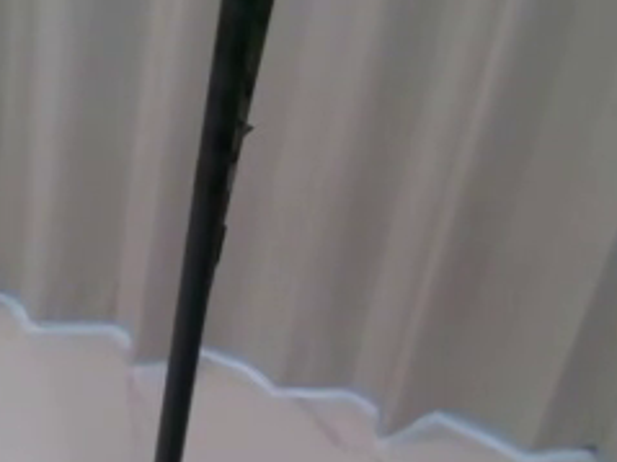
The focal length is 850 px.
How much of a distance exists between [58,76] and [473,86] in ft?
1.94

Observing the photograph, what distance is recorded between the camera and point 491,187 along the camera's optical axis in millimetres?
1225

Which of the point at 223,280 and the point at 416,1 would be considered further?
the point at 223,280

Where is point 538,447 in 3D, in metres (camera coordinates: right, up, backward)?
(0.369, -0.352, -1.361)

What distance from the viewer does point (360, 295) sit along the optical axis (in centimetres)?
133.2

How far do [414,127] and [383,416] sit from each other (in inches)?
17.91

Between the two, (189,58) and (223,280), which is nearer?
(189,58)

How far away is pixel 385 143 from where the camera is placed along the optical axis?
1.23 metres

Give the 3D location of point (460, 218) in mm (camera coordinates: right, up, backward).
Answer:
(216, 15, -1232)

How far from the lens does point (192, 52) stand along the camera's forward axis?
1.19 m

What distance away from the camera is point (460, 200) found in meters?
1.22

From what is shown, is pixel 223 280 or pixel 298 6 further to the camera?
pixel 223 280

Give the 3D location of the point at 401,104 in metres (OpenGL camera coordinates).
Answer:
(0.128, 0.174, -1.207)

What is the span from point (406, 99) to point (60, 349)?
2.192 feet

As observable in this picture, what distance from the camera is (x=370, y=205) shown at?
4.161 ft

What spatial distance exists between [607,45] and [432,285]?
0.40 metres

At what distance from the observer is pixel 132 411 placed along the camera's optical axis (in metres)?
1.24

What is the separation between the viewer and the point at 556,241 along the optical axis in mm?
1254

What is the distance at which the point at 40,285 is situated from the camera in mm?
1367

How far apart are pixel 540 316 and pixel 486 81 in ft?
1.22

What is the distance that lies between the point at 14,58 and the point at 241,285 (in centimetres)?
49.3
